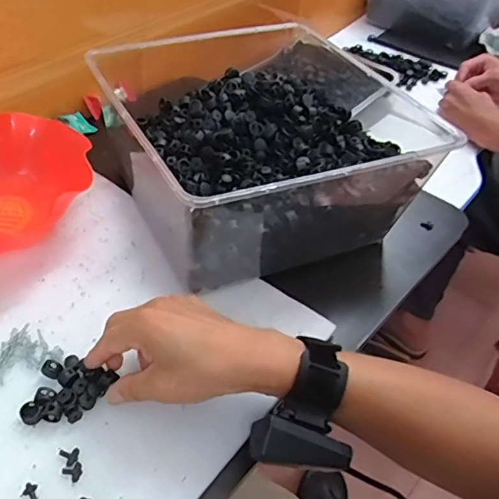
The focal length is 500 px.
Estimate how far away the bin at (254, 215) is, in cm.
57.2
